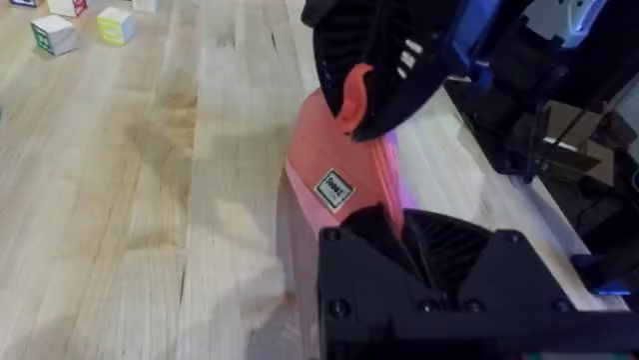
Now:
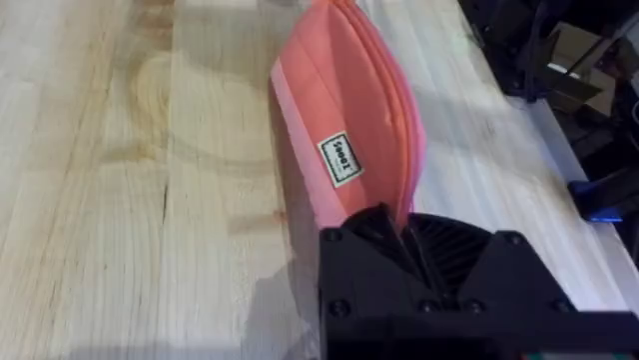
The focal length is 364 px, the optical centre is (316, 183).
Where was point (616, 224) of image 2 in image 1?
[625, 297]
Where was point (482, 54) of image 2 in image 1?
[474, 138]
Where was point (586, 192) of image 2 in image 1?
[591, 264]
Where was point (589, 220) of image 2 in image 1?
[596, 293]
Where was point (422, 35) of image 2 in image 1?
[416, 123]
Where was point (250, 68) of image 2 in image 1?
[262, 159]
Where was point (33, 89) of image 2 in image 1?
[71, 185]
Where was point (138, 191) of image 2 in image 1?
[158, 276]
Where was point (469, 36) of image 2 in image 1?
[460, 122]
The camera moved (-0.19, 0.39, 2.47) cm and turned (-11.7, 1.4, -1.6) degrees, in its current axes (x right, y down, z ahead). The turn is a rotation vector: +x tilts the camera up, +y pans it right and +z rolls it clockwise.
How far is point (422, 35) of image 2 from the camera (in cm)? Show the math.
Same point in image 1: (416, 123)
Lens distortion: small
With the camera's turn undone = (416, 123) rotated by (11.7, -1.4, 1.6) degrees = (415, 46)
Parallax in y = 46 − 35 = 11 px
Pixels from centre = 46 − 183 = -137 px
Depth = (focal length × move down − pixels from centre × move ahead) ÷ parallax = (364 × 0.39 − (-137) × 2.47) ÷ 11 = (141.96 − (-338.39)) ÷ 11 = 480.35 ÷ 11 = 43.7 cm
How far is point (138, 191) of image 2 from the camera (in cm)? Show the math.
Same point in image 1: (158, 276)
Lens distortion: small
With the camera's turn undone = (158, 276) rotated by (11.7, -1.4, 1.6) degrees = (151, 196)
Parallax in x = 151 − 138 = 13 px
Pixels from centre = 151 − 316 = -165 px
Depth = (focal length × move right − pixels from centre × move ahead) ÷ parallax = (364 × (-0.19) − (-165) × 2.47) ÷ 13 = (-69.16 − (-407.55)) ÷ 13 = 338.39 ÷ 13 = 26.0 cm
